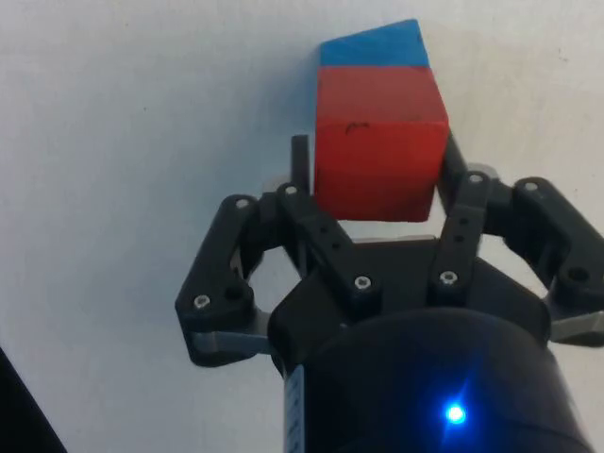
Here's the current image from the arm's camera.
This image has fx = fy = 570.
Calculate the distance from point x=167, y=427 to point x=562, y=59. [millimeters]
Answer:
439 millimeters
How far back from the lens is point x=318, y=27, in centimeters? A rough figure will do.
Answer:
28 centimeters
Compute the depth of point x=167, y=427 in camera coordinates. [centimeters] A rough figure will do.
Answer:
53 centimeters
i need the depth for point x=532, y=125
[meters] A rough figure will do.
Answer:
0.32 meters
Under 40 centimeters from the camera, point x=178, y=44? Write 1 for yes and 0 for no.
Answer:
1
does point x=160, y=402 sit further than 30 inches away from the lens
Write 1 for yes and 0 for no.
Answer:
0
